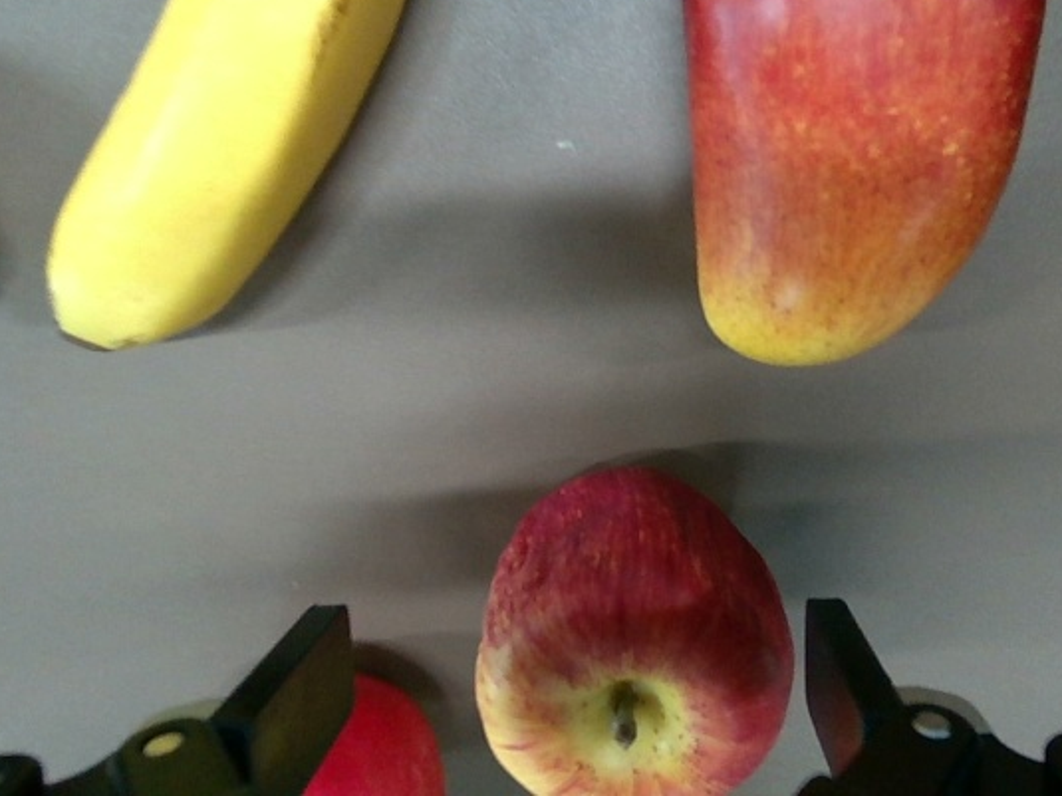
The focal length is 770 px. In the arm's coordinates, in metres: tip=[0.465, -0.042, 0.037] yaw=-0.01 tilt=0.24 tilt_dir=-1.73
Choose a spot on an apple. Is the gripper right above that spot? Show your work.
Apple: pixel (638, 663)
Spot straight below the gripper: (583, 619)
Error right in the image ≈ 0.012 m
Error up in the image ≈ 0.000 m
Image right, in the arm's axes = (cos(yaw), sin(yaw)) = (cos(-0.01), sin(-0.01)) = (1.000, -0.010)
Image up, in the arm's axes = (-sin(yaw), cos(yaw)) = (0.010, 1.000)
Move = error right × image right + error up × image up = 0.012 × (1.000, -0.010) + 0.000 × (0.010, 1.000) = (0.012, 0.000) m
Target = tip + move = (0.465, -0.042) + (0.012, 0.000) = (0.477, -0.042) m
Length of the move = √(0.012² + 0.000²) = 0.012 m
Lined up (within 0.02 m)? 0.012 < 0.02, so yes
